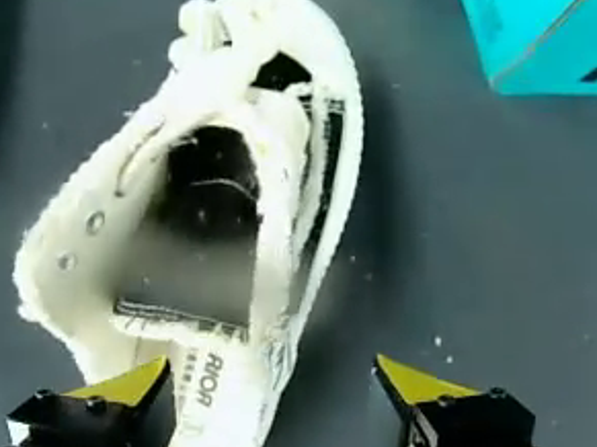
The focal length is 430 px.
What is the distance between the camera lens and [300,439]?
0.704ft

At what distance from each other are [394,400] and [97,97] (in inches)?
9.16

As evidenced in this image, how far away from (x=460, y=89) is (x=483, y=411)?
0.645ft

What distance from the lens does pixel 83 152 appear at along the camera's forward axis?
231 mm

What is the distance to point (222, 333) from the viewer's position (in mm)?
142

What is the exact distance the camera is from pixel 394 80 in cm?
23.0

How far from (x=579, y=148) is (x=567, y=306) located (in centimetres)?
9.6

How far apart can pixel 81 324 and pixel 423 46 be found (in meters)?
0.228

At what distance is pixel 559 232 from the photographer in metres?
0.221

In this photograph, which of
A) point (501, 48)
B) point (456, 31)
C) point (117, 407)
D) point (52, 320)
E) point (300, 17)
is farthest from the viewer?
point (456, 31)

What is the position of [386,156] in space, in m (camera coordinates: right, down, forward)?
(0.047, -0.035, 0.227)

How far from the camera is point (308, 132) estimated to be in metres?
0.164

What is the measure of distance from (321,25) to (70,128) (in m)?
0.162

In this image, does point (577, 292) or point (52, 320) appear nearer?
point (52, 320)

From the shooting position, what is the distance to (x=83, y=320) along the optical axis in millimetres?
150

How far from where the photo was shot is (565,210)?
222 millimetres

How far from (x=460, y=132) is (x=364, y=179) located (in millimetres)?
62

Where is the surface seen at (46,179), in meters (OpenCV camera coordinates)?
(-0.152, -0.026, 0.230)

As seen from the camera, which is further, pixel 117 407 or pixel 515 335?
pixel 515 335

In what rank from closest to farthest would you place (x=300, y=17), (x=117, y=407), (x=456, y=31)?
(x=117, y=407) → (x=300, y=17) → (x=456, y=31)

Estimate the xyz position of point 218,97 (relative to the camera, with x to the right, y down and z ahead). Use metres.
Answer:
(-0.027, -0.043, 0.143)

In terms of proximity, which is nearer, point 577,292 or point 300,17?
point 300,17

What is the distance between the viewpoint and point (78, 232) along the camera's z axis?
0.140 metres
